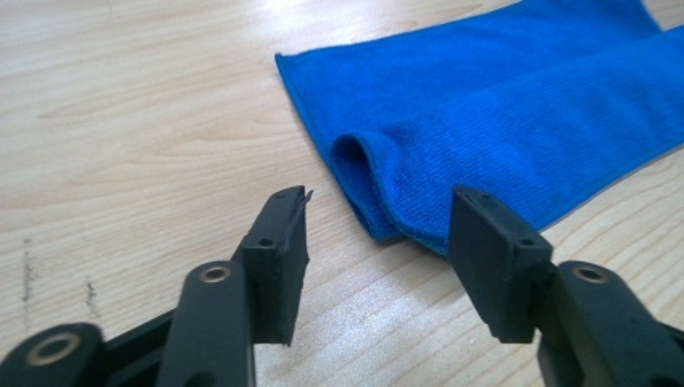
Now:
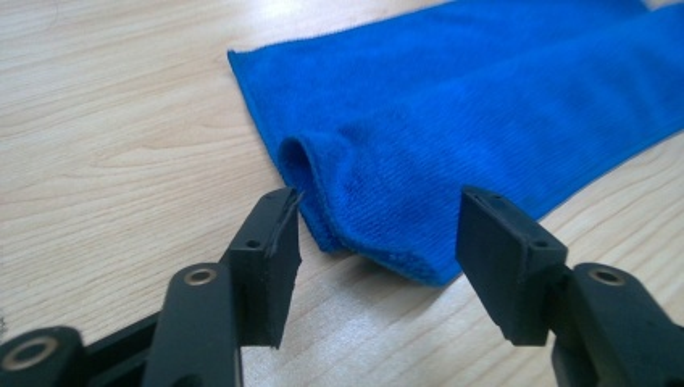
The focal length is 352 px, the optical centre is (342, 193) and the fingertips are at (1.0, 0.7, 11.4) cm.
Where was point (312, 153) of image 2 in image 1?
[369, 150]
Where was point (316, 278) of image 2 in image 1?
[365, 262]
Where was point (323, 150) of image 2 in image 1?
[376, 147]
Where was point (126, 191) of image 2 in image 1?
[188, 177]
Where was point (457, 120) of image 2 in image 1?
[491, 124]
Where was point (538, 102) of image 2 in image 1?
[562, 110]
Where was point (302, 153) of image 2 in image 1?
[359, 149]
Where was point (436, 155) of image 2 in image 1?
[475, 155]
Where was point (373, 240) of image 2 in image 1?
[422, 228]
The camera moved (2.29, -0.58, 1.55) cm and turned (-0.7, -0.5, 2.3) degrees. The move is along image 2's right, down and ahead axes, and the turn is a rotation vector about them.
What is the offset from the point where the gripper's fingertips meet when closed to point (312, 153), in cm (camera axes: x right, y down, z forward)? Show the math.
In image 1: (369, 150)
Lens distortion: small
With the camera's turn undone = (369, 150) rotated by (0.7, 0.5, -2.3) degrees = (370, 144)
Parallax in x = 370 - 312 = 58 px
Pixels from centre = 370 - 342 = 28 px
Depth = (focal length * move right - pixels from centre * move ahead) / parallax = (352 * 2.29 - 28 * 1.55) / 58 = (806.08 - 43.4) / 58 = 762.68 / 58 = 13.1 cm
Right of the camera = (x - centre x) * depth / focal length = (312 - 342) * 13.1 / 352 = -1.1 cm
Down from the camera = (y - centre y) * depth / focal length = (153 - 193) * 13.1 / 352 = -1.5 cm
From the fingertips = (right, down, depth) - fingertips = (-1.1, -1.5, 13.1) - (1.0, 0.7, 11.4) = (-2.1, -2.2, 1.7) cm
Between the fingers? no
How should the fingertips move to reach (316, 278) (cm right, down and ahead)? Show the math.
In image 1: (365, 262)
Lens distortion: small
With the camera's turn undone = (365, 262) rotated by (0.7, 0.5, -2.3) degrees = (371, 257)
Parallax in x = 371 - 316 = 55 px
Pixels from centre = 371 - 342 = 29 px
Depth = (focal length * move right - pixels from centre * move ahead) / parallax = (352 * 2.29 - 29 * 1.55) / 55 = (806.08 - 44.95) / 55 = 761.13 / 55 = 13.8 cm
Right of the camera = (x - centre x) * depth / focal length = (316 - 342) * 13.8 / 352 = -1.0 cm
Down from the camera = (y - centre y) * depth / focal length = (278 - 193) * 13.8 / 352 = 3.3 cm
From the fingertips = (right, down, depth) - fingertips = (-1.0, 3.3, 13.8) - (1.0, 0.7, 11.4) = (-2.0, 2.6, 2.4) cm
Between the fingers? no
